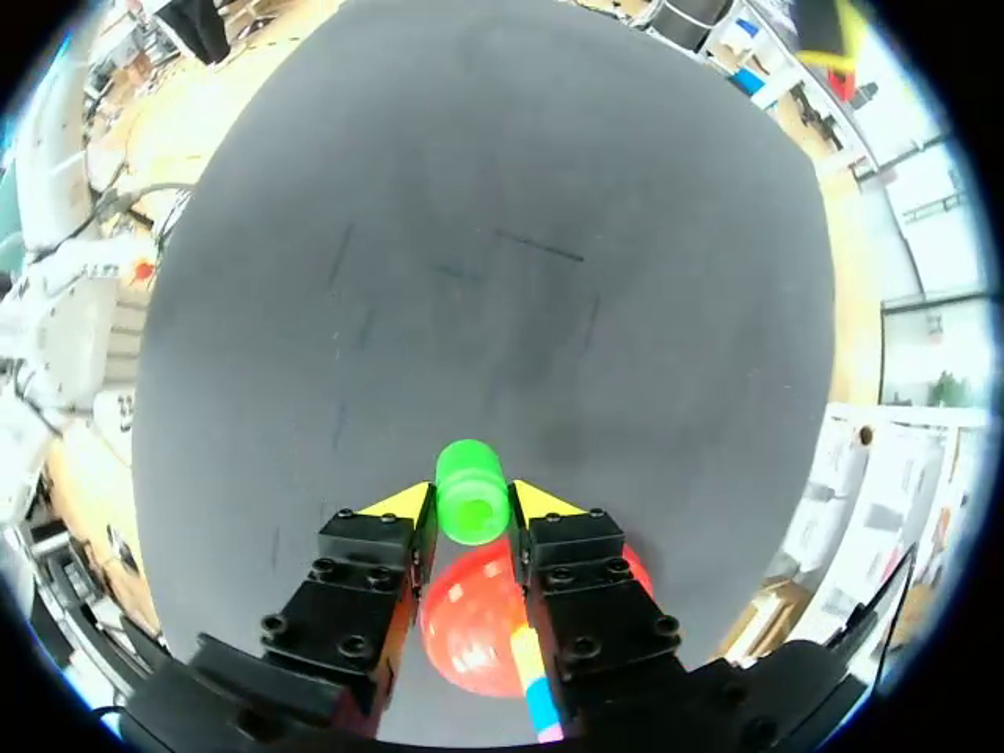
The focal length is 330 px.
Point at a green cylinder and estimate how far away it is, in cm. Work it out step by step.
Position in the image: (472, 488)
Endpoints: (438, 497), (507, 487)
Size in the image = sqrt((507 - 438)^2 + (497 - 487)^2) = 70 px
Actual size ≈ 2.7 cm
Distance from the camera = focal length * actual size / size in the image = 330 * 2.7 / 70 = 12.7 cm
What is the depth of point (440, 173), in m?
0.191
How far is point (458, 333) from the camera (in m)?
0.192
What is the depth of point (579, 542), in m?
0.086
